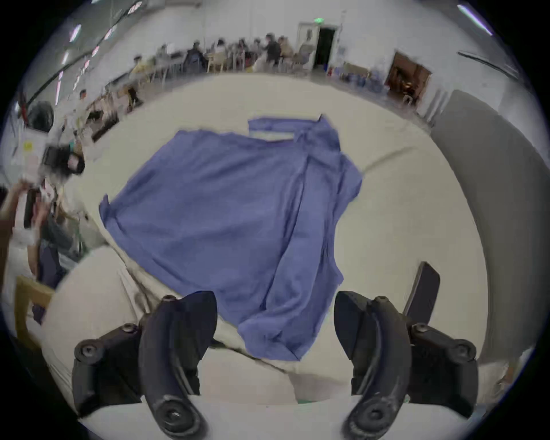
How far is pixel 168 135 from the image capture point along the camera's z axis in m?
0.596

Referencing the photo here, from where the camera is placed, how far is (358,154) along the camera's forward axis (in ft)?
1.600

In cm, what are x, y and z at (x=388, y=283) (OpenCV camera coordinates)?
(23.9, 13.3, 27.1)

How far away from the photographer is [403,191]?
1.297 feet

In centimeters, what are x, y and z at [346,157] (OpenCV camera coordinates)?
(23.0, -20.1, 46.7)

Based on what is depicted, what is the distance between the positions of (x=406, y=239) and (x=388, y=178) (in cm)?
21.5

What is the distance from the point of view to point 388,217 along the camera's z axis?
342 millimetres

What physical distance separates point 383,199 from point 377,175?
102mm

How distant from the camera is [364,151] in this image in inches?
19.92

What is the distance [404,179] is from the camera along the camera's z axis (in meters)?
0.428

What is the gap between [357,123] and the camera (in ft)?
2.230

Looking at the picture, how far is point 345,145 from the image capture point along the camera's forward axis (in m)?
0.518

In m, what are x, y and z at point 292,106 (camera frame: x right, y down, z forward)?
(0.095, -0.633, 0.758)

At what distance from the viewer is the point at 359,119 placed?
0.730m
